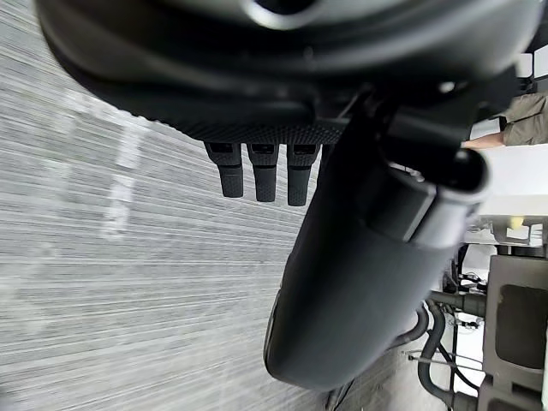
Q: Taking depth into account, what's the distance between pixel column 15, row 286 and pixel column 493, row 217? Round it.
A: 46 inches
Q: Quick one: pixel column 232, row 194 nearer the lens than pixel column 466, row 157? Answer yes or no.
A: no
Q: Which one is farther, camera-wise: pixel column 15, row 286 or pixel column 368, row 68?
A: pixel column 15, row 286
